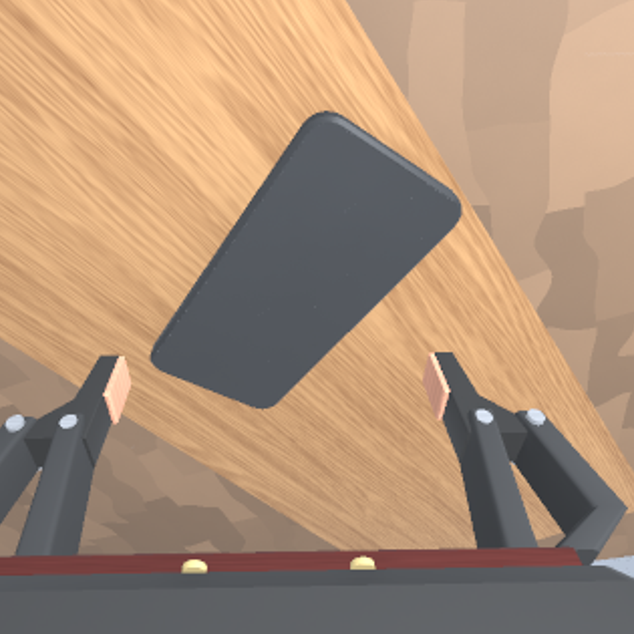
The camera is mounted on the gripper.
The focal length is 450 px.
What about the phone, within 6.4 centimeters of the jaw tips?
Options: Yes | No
Yes
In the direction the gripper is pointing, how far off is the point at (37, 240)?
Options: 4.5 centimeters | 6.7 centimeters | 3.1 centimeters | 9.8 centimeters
4.5 centimeters
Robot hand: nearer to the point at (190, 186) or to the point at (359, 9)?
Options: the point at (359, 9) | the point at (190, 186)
the point at (190, 186)
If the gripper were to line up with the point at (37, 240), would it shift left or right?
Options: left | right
left
